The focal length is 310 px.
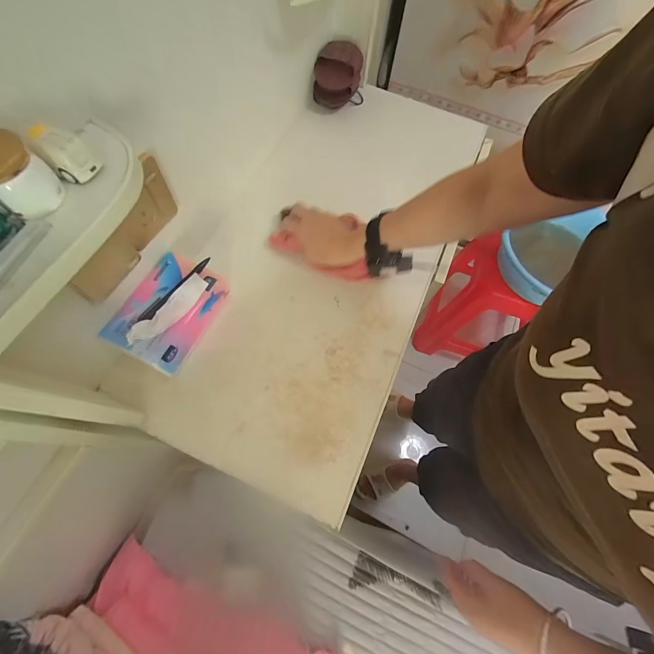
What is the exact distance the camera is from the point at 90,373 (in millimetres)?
411

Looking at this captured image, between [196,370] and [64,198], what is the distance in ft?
0.829

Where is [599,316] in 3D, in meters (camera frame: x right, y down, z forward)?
(0.142, -0.005, 0.162)

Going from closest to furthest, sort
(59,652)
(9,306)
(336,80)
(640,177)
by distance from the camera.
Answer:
1. (640,177)
2. (9,306)
3. (59,652)
4. (336,80)

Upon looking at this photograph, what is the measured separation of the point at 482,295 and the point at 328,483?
77.7 cm

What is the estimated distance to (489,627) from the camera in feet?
1.088

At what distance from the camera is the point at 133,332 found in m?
0.397

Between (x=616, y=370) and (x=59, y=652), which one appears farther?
(x=59, y=652)

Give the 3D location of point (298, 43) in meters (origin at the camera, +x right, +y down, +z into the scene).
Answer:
(-0.047, -0.470, 0.514)

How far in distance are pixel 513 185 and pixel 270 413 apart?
39.0cm

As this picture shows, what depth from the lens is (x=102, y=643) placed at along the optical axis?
0.442 metres

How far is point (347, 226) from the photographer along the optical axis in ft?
1.782

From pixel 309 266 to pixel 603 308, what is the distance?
42.2 centimetres

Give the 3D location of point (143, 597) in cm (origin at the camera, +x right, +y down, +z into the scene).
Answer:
(-29.6, 43.6, 49.9)

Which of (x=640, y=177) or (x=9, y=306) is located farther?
(x=9, y=306)

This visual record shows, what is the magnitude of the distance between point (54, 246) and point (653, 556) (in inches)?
16.28

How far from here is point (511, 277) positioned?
87.4 cm

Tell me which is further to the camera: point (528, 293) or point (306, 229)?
point (528, 293)

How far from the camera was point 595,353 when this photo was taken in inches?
6.36

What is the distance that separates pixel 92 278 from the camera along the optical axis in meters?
0.364

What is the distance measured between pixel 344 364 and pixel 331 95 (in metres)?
0.535

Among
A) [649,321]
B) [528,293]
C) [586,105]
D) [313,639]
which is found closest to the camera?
[649,321]

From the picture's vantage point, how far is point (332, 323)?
508 millimetres
